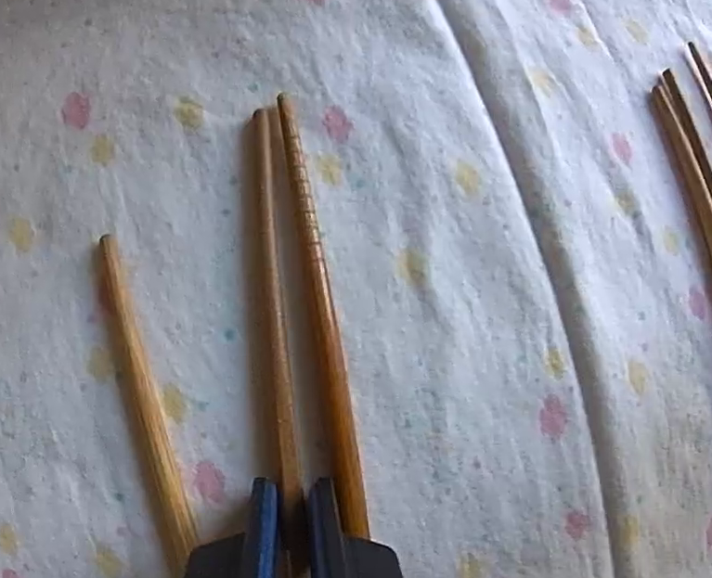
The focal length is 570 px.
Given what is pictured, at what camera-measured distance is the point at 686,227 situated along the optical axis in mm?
151

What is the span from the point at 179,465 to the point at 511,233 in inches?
3.85

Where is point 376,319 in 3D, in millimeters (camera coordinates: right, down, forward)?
(5, 7, 133)

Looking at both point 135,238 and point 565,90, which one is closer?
point 135,238

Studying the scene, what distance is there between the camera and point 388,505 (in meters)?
0.127

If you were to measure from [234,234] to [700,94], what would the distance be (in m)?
0.158

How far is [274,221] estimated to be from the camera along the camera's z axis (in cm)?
13.2

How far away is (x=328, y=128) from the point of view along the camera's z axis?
0.138m

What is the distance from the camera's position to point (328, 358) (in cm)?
12.8

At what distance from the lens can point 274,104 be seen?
0.137 meters

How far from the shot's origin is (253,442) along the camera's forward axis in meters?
0.125

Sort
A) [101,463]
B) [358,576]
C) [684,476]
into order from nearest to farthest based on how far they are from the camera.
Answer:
[358,576]
[101,463]
[684,476]

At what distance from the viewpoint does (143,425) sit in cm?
12.1

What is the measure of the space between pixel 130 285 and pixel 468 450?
0.292 ft

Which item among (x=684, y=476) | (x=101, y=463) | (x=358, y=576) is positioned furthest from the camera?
(x=684, y=476)

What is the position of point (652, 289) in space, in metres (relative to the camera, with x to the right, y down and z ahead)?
(0.084, -0.002, 0.146)

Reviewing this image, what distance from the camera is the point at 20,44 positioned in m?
0.129

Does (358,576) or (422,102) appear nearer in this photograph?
(358,576)

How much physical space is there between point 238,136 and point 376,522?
9.8 cm

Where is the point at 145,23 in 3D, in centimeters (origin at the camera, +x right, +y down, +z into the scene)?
(-5.4, -7.3, 13.5)

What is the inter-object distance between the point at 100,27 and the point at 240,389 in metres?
0.105

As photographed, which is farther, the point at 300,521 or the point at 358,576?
the point at 300,521

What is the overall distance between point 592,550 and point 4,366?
159 millimetres
